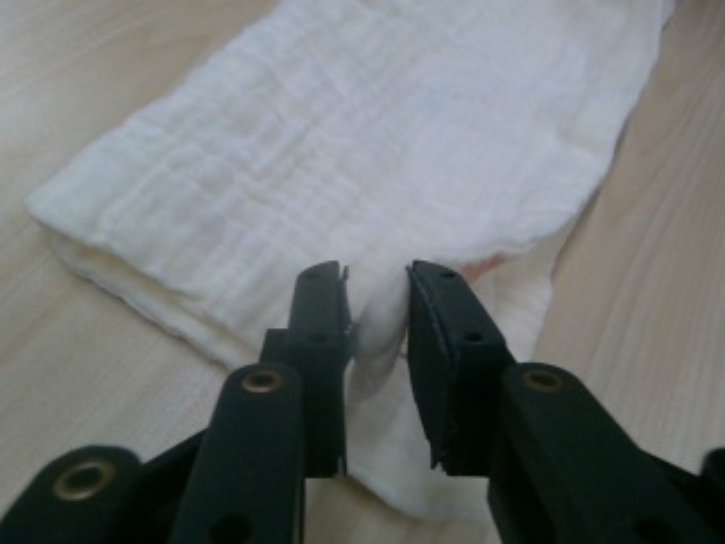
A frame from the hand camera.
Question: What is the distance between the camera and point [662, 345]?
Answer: 15.2 cm

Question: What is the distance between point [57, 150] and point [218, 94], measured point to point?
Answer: 5.6 cm

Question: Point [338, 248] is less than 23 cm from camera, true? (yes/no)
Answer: yes

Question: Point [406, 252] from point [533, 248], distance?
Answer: 4.2 cm

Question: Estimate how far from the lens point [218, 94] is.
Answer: 16.6 cm

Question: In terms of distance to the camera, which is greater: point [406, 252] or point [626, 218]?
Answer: point [626, 218]

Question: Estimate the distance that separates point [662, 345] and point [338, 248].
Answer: 10.1 cm

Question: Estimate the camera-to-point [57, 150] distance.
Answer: 15.4 cm

